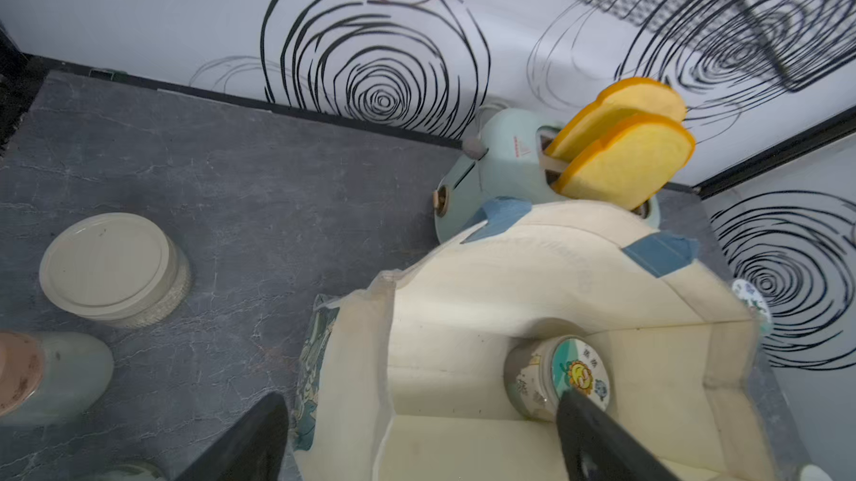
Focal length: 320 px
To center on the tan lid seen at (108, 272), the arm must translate left.
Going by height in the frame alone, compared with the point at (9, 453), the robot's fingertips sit higher.
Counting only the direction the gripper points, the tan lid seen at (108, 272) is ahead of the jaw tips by 0.144 meters.
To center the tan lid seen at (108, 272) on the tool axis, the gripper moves 0.244 meters to the left and 0.055 meters down.
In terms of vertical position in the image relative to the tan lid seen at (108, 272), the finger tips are further down.
